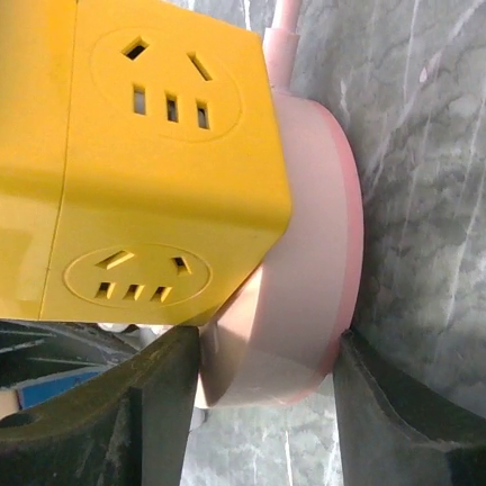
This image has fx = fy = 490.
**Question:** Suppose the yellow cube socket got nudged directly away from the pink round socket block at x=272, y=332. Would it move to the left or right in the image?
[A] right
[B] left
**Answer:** [B] left

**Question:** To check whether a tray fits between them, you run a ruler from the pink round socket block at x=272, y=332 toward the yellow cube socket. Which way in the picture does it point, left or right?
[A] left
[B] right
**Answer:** [A] left

